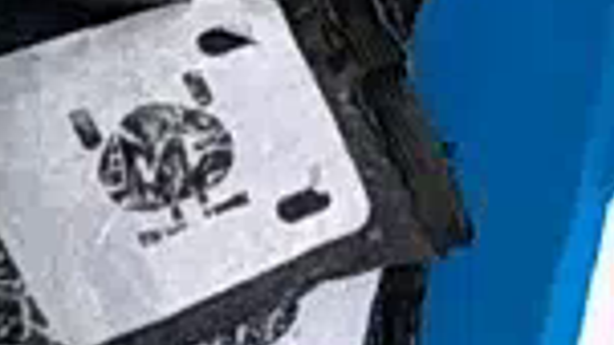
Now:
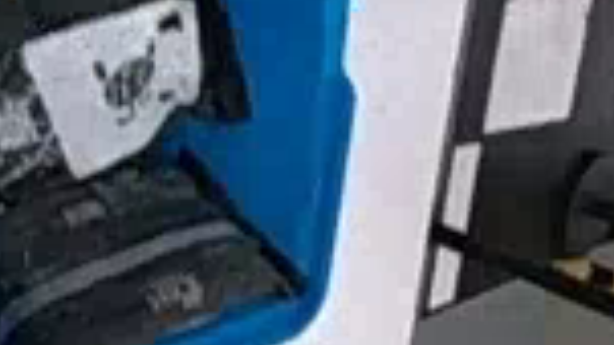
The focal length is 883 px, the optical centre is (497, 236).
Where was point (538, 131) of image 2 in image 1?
out of view
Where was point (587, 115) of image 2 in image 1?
out of view
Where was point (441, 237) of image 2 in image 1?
out of view
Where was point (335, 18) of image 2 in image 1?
out of view
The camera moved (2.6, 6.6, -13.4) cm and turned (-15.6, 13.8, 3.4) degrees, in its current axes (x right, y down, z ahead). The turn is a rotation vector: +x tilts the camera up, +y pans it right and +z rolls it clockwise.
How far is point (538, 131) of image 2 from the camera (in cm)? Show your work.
Same point in image 1: out of view, so can't triangulate
Depth by eye: about 228.5 cm
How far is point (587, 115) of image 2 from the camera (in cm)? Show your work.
Same point in image 1: out of view, so can't triangulate
Depth by eye: about 249.2 cm
